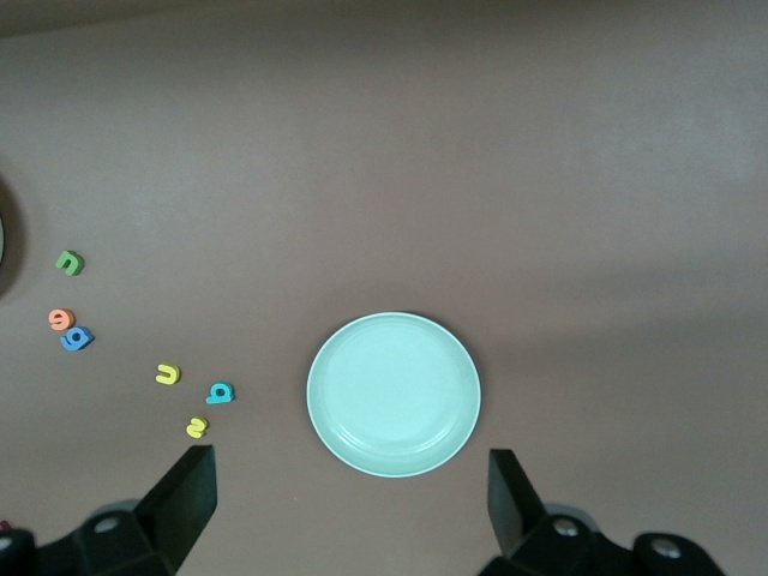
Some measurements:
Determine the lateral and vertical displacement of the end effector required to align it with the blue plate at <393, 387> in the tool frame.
21 mm right and 98 mm down
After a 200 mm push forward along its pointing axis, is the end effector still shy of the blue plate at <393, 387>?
yep
